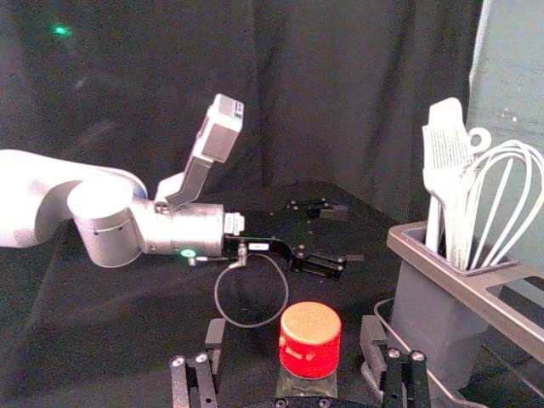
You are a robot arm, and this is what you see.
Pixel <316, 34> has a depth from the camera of 0.71 m.
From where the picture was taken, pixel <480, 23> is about 0.72 m away.
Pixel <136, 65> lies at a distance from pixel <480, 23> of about 0.73 m.
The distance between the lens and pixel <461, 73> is 0.75 m.
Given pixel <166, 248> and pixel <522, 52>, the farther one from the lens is pixel <522, 52>.
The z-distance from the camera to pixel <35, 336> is 0.38 m.
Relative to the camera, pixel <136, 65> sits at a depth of 0.65 m.
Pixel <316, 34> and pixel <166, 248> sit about 0.58 m from each other.
